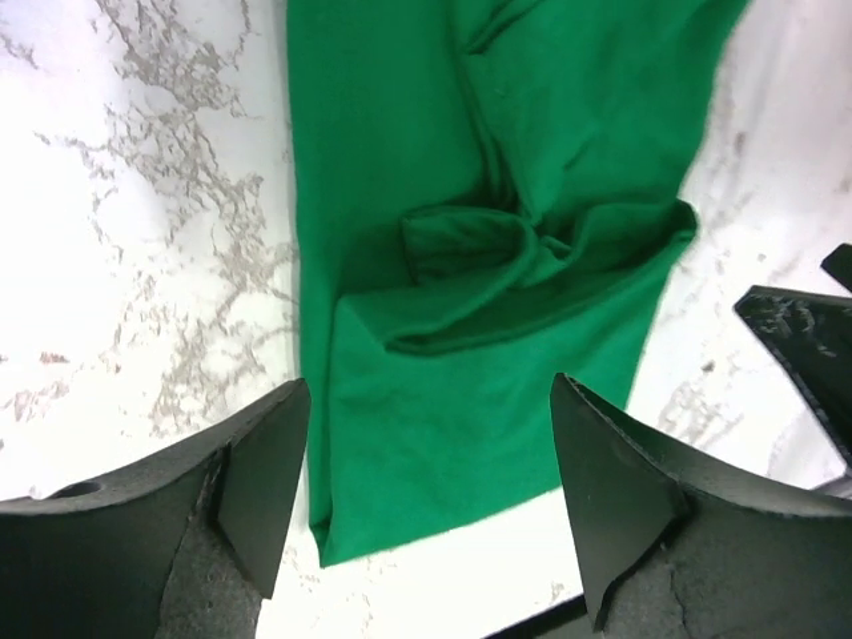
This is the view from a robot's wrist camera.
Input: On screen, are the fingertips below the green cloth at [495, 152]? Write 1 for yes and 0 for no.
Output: 1
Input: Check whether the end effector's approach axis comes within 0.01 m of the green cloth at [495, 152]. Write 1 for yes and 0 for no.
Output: 0
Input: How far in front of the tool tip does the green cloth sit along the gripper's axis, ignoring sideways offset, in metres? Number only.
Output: 0.096
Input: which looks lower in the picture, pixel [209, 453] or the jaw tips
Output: pixel [209, 453]
